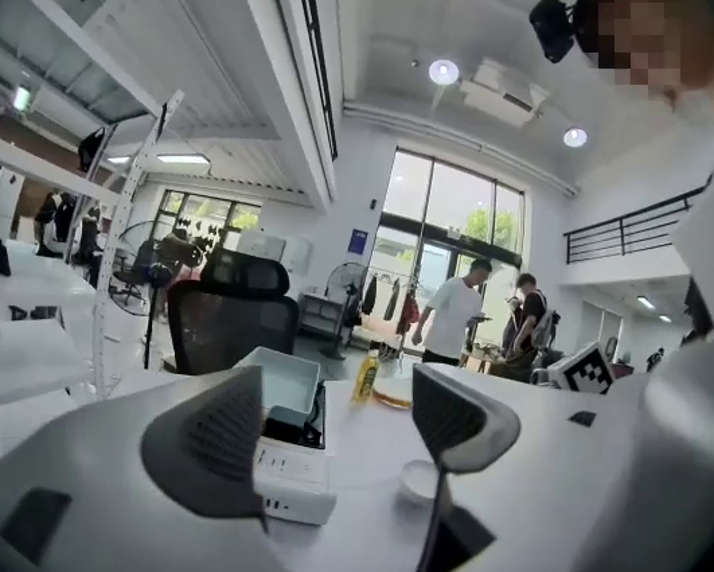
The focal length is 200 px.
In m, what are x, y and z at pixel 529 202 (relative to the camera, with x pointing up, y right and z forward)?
(2.134, 4.680, 4.306)

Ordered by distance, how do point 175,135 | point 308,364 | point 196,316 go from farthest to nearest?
point 175,135 > point 196,316 > point 308,364

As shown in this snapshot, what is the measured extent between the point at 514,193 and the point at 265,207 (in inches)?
248.42

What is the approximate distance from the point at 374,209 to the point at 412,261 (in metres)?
1.315

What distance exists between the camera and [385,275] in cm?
392.6

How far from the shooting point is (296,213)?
375.7 centimetres

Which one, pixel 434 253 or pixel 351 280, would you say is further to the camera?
pixel 434 253

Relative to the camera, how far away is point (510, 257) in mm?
4406

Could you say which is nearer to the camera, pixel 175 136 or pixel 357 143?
pixel 175 136

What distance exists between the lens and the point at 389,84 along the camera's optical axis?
2.955 metres

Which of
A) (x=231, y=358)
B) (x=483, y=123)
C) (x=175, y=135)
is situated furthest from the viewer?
(x=483, y=123)

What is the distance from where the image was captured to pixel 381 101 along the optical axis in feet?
10.836

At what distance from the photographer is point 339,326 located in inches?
141.10

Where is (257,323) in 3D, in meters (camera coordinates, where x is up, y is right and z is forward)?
(-0.153, -0.387, 0.741)

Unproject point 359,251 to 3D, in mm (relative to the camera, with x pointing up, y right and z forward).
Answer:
(668, 54, 3831)

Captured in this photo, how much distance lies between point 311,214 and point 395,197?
183.7cm

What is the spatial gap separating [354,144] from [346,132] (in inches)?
15.32

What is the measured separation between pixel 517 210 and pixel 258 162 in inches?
242.52

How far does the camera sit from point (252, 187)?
3632 mm

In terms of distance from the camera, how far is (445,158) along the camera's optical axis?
4.132 meters

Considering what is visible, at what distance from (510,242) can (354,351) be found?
460.4cm

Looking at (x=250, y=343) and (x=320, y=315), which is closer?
(x=250, y=343)

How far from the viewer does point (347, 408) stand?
0.546m
